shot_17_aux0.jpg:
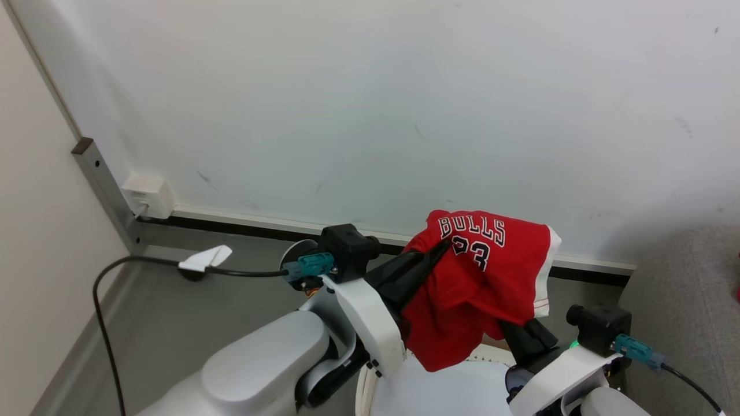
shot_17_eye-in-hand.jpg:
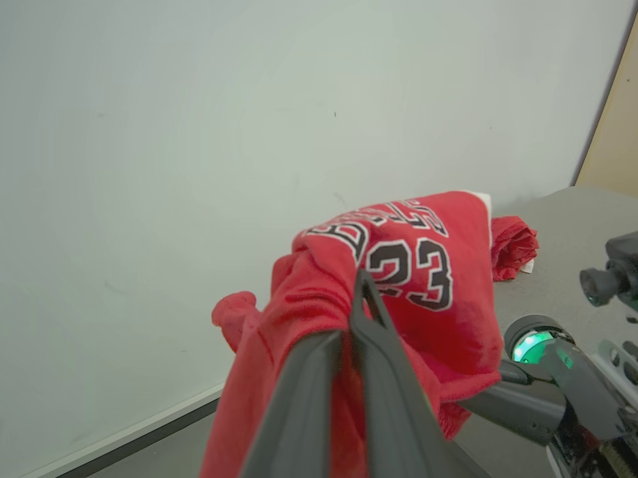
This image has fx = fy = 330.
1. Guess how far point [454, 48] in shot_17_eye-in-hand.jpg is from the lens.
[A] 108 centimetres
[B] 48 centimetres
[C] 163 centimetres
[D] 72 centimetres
[D] 72 centimetres
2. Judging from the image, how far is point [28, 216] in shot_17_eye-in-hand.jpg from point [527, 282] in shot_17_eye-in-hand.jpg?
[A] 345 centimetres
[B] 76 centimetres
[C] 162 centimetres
[B] 76 centimetres
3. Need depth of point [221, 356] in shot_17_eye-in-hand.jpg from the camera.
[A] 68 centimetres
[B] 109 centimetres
[A] 68 centimetres
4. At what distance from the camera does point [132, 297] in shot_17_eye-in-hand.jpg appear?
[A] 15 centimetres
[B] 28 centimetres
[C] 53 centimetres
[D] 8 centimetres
[C] 53 centimetres
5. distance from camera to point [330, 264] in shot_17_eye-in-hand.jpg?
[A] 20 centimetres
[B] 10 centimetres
[B] 10 centimetres
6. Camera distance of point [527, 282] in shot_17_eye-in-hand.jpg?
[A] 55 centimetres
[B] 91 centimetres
[A] 55 centimetres
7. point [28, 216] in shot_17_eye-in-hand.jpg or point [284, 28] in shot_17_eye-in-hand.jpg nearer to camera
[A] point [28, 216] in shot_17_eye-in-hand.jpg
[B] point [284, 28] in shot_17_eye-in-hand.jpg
[A] point [28, 216] in shot_17_eye-in-hand.jpg
